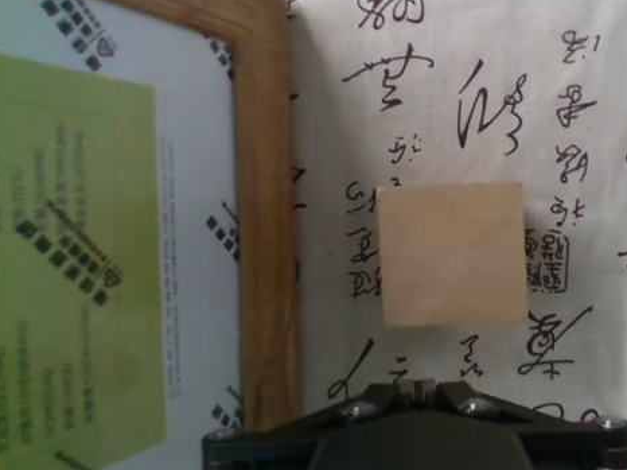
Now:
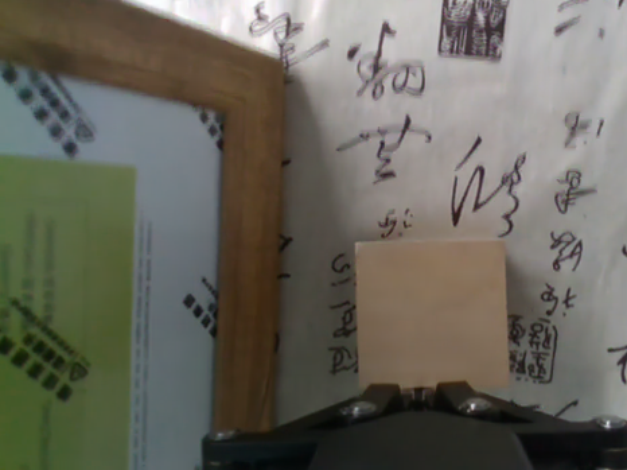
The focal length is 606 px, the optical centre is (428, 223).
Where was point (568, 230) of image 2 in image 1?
[573, 144]
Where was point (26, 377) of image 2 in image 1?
[64, 278]
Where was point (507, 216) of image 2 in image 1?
[512, 134]
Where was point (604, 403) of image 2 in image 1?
[618, 306]
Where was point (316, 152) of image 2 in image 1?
[323, 85]
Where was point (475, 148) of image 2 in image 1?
[477, 71]
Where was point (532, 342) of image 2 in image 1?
[545, 254]
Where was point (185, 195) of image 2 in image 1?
[201, 120]
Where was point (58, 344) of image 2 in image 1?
[92, 249]
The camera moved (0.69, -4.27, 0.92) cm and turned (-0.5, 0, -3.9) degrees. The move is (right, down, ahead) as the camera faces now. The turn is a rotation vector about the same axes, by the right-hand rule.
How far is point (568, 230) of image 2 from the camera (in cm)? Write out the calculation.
Same point in image 1: (573, 144)
Lens distortion: small
With the camera's turn undone = (573, 144) rotated by (0.5, 0, 3.9) degrees = (578, 149)
Disparity in y = 149 - 230 = -81 px
Pixels from centre = 149 - 223 = -74 px
Depth = (focal length × move down - pixels from centre × move ahead) / disparity = (606 × (-4.27) - (-74) × 0.92) / (-81) = (-2587.62 - (-68.08)) / (-81) = -2519.54 / (-81) = 31.1 cm
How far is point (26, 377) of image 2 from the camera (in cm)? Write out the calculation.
Same point in image 1: (64, 278)
Lens distortion: small
With the camera's turn undone = (64, 278) rotated by (0.5, 0, 3.9) degrees = (61, 248)
Disparity in y = 248 - 377 = -129 px
Pixels from centre = 248 - 223 = 25 px
Depth = (focal length × move down - pixels from centre × move ahead) / disparity = (606 × (-4.27) - 25 × 0.92) / (-129) = (-2587.62 - 23) / (-129) = -2610.62 / (-129) = 20.2 cm
